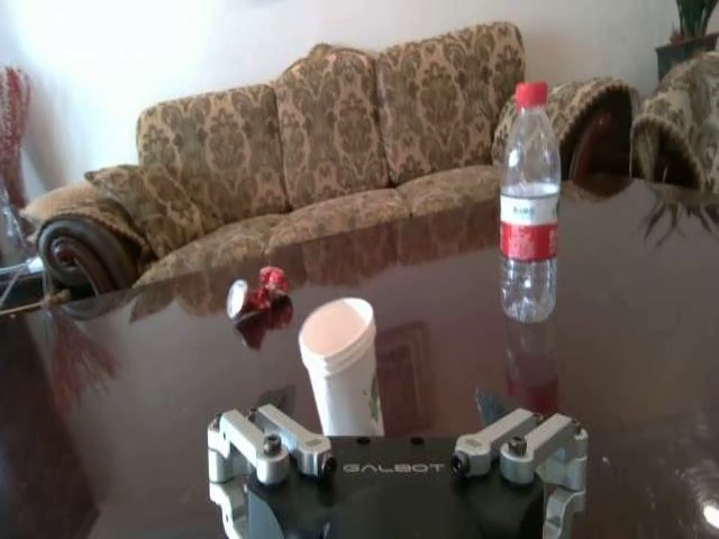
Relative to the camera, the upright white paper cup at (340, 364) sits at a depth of 0.285 meters.
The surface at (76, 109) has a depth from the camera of 2.111 meters.
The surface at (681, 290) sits 0.431 meters from the camera.
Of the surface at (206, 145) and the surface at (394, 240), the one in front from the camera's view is the surface at (394, 240).
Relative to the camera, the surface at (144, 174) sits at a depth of 1.587 meters.
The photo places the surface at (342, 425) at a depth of 0.296 meters.
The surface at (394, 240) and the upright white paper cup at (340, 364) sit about 0.582 meters from each other.
